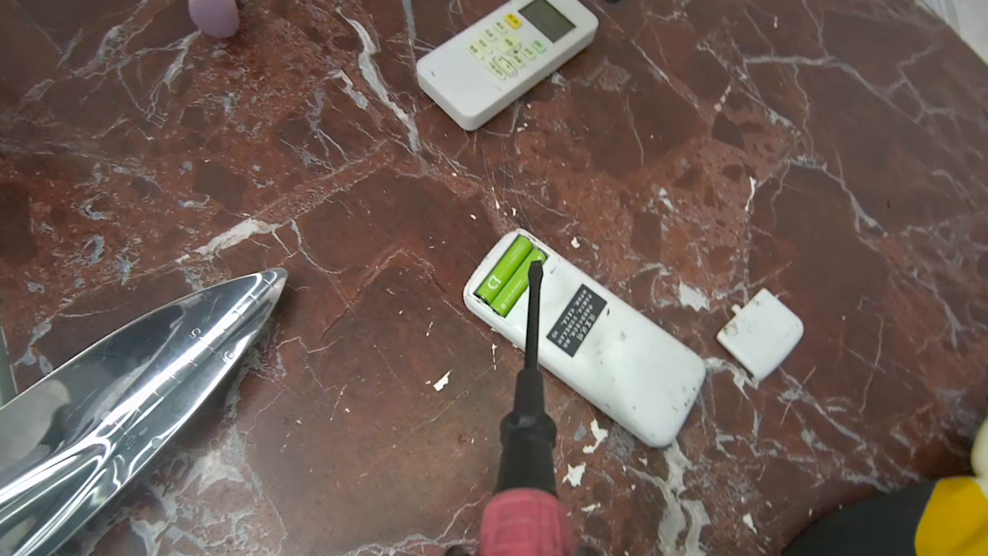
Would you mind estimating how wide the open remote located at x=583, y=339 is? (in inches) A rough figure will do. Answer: 2 in
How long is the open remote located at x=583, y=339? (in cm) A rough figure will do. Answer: 13 cm
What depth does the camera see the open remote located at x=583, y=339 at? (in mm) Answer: 236 mm
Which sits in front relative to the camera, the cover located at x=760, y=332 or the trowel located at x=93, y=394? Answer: the trowel
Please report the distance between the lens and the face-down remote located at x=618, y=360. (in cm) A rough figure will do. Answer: 23 cm
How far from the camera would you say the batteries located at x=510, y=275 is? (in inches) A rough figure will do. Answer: 10 in
